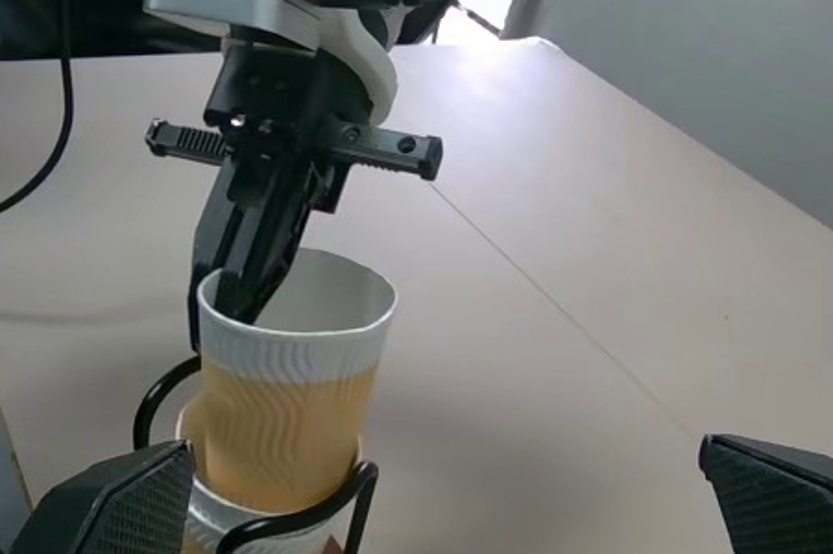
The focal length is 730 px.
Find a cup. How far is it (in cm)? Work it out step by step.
Position in the image: (287, 377)
Endpoints: (204, 381), (374, 379)
Span in the image = √((374 - 204)² + (381 - 379)²) = 170 px
Actual span ≈ 5.7 cm
Distance from the camera = focal length · actual span / span in the image = 730 · 5.7 / 170 = 24.5 cm
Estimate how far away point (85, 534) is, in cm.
7.1
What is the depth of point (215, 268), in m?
0.254
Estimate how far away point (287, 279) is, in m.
0.283
